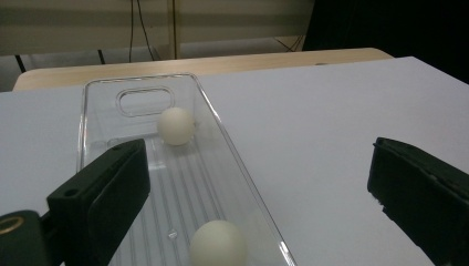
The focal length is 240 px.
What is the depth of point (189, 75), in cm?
24.0
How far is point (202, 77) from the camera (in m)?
0.380
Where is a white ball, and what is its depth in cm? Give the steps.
Position in the image: (176, 122)
Endpoints: (157, 126), (194, 126)
Size in the image = 194 - 157 = 37 px
Actual size ≈ 3.7 cm
Distance = focal length · actual size / size in the image = 240 · 3.7 / 37 = 24.0 cm
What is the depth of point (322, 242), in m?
0.204
